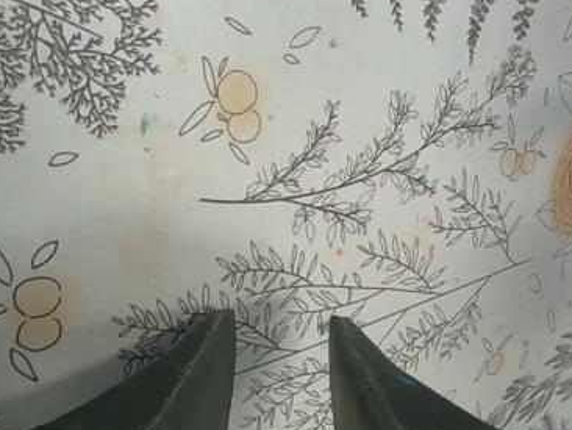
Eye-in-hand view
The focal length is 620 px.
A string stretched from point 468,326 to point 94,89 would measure 148 millimetres.
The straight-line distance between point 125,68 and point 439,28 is 90 millimetres.
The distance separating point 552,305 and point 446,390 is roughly 61 millimetres.
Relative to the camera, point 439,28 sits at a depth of 170 millimetres.
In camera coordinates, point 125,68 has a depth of 124 millimetres.
